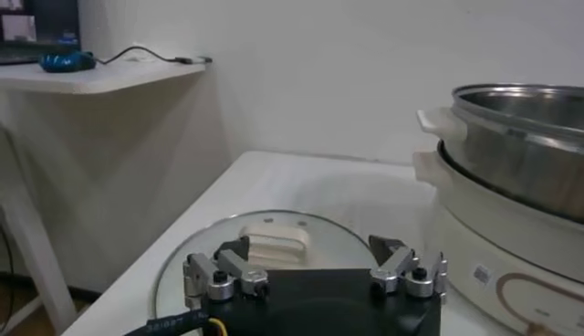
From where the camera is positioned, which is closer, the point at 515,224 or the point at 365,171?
the point at 515,224

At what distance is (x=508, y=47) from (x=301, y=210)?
0.51 m

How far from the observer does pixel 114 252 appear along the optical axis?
1.07 metres

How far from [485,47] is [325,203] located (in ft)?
1.44

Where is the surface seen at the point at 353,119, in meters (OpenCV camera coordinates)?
(0.136, -0.120, 0.695)

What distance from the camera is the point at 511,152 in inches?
10.35

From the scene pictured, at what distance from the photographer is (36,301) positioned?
1135 millimetres

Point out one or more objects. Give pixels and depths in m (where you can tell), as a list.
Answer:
- glass lid (275, 242)
- steamer (520, 146): 0.255 m

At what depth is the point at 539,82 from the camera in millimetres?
583

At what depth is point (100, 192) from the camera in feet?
3.17

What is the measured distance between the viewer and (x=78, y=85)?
42.0 centimetres

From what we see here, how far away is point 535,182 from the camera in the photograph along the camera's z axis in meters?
0.25

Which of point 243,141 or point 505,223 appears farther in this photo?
point 243,141

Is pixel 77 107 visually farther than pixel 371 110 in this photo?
Yes

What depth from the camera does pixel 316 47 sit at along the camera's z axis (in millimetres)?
651

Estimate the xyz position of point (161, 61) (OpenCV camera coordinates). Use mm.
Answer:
(-298, -245, 669)

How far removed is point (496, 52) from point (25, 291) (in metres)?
1.78

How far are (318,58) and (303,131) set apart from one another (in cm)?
16.9
